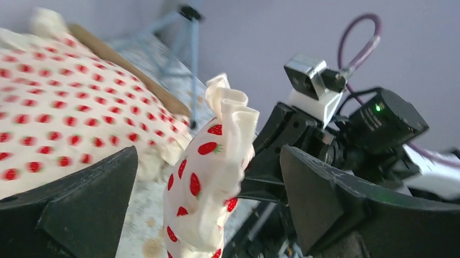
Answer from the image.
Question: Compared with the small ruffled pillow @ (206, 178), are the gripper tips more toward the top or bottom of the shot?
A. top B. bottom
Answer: A

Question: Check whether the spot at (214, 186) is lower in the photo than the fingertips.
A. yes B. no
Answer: A

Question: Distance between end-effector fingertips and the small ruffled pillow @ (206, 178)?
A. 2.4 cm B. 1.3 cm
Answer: A

